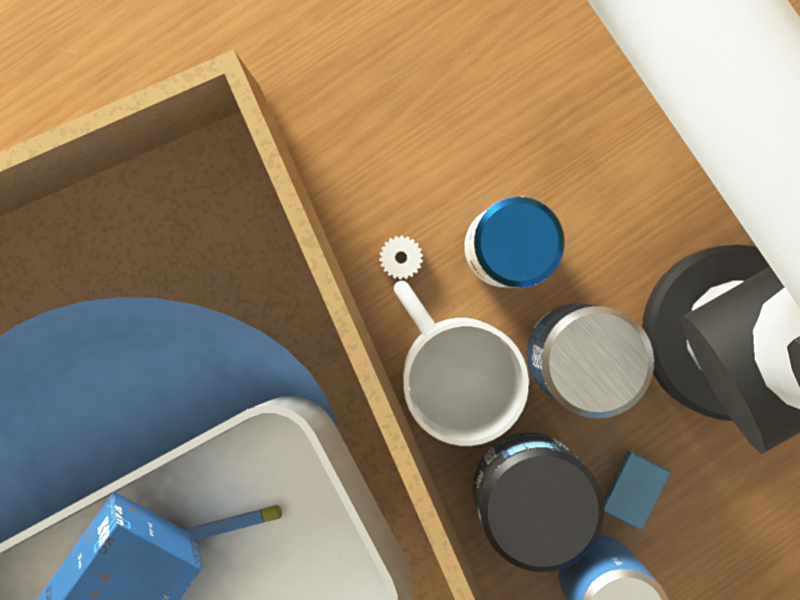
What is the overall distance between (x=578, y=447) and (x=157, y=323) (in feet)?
1.031

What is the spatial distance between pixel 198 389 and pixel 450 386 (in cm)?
19.2

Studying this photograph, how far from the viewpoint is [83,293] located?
1.056 metres

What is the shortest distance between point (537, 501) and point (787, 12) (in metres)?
0.396

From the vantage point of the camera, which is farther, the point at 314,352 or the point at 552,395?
the point at 314,352

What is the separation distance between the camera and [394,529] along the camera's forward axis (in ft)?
3.472

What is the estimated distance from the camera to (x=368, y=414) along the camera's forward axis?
3.469ft

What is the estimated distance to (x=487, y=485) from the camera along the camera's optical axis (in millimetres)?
954

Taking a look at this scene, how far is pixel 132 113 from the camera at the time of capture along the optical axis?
0.888 meters

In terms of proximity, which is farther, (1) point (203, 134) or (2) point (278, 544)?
(1) point (203, 134)

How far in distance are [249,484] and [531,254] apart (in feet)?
0.695

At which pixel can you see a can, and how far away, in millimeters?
[590, 359], 938 millimeters

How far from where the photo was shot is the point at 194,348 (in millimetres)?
915

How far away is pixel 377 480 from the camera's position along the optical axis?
1.058 metres

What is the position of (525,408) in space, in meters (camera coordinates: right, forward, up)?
(0.083, 1.060, -0.072)

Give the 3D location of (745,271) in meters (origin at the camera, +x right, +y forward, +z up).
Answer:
(0.221, 1.024, 0.018)

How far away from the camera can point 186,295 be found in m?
1.056
